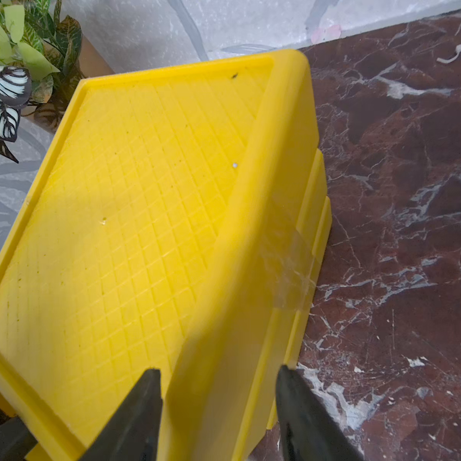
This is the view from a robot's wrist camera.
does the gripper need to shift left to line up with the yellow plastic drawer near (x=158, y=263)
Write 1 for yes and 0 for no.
1
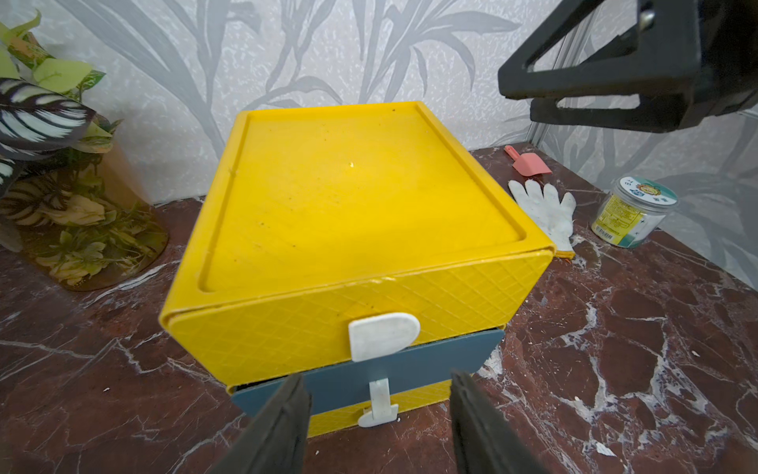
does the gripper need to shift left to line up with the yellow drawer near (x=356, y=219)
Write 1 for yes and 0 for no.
1
